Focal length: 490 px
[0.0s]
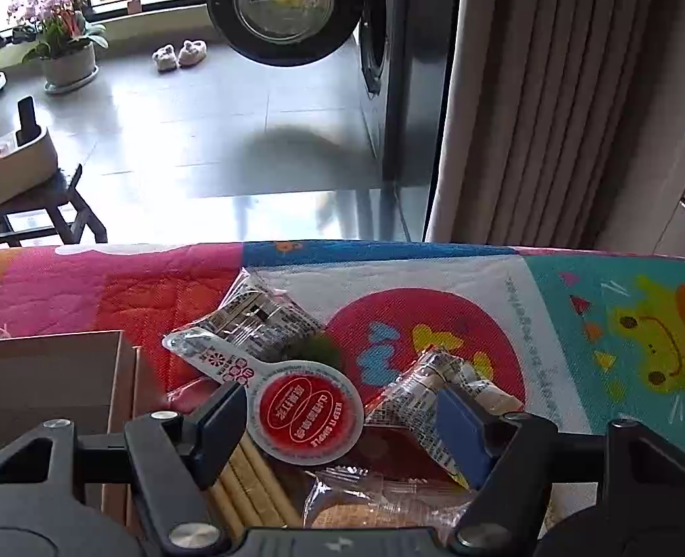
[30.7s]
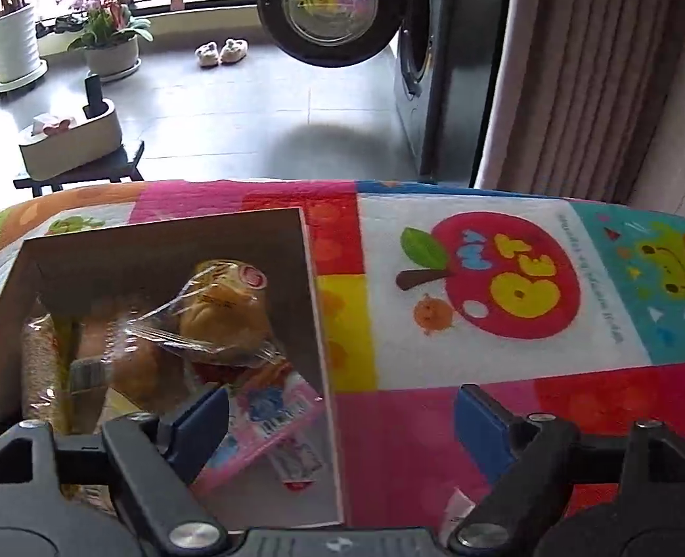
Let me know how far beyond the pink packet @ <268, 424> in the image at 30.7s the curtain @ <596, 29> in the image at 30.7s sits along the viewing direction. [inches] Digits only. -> 15.1
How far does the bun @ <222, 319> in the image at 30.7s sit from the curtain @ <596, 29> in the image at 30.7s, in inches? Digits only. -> 28.2
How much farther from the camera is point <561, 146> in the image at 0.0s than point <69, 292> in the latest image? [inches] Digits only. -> 14.4
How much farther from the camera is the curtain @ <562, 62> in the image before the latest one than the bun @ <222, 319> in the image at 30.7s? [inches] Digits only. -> 12.4
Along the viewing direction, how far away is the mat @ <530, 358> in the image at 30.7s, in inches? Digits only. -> 12.0
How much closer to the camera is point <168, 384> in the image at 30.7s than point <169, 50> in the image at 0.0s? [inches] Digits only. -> 63.6
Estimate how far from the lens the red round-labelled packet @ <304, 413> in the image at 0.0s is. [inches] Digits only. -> 9.3
